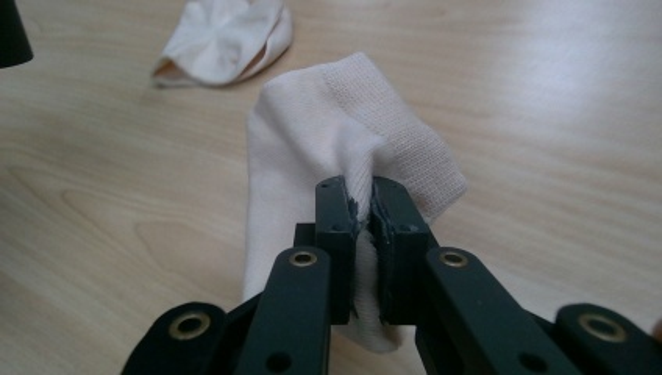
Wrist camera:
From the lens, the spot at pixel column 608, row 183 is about 151 millimeters away.
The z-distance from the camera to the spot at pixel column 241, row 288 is 139 millimeters.
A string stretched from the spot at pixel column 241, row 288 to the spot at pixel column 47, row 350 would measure 86 millimeters.
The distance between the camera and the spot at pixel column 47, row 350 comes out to 142 millimeters.
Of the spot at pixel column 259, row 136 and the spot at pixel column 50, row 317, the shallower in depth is the spot at pixel column 259, row 136.
